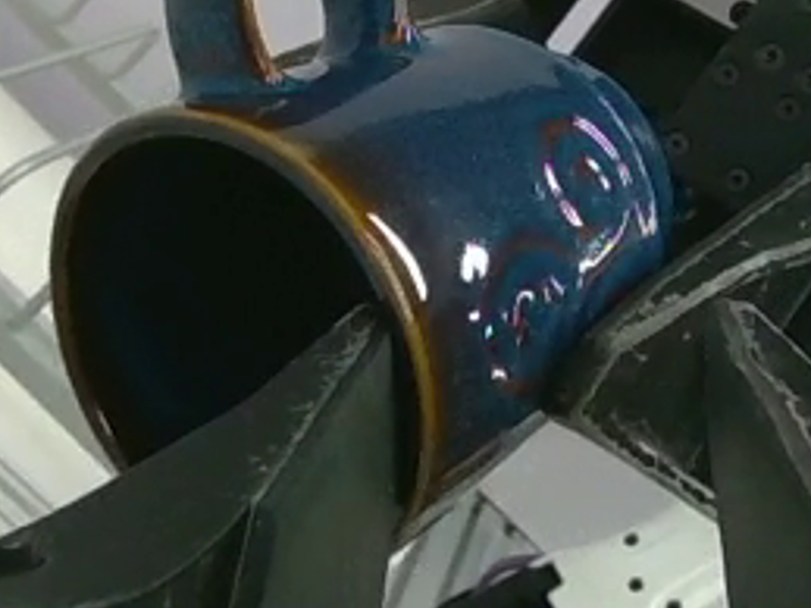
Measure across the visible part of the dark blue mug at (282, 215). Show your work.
True size ≈ 6.1 cm
Edge pixels: (136, 116), (537, 389)
Size in the image = √((537 − 136)² + (389 − 116)²) = 485 px
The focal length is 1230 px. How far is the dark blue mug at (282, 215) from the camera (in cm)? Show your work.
Distance = focal length × true size ÷ size in the image = 1230 × 6.1 ÷ 485 = 15.5 cm
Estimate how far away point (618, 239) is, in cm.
17.5
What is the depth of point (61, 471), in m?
0.596
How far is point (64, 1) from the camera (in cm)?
84.8
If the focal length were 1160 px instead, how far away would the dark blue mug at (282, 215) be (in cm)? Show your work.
Distance = focal length × true size ÷ size in the image = 1160 × 6.1 ÷ 485 = 14.6 cm
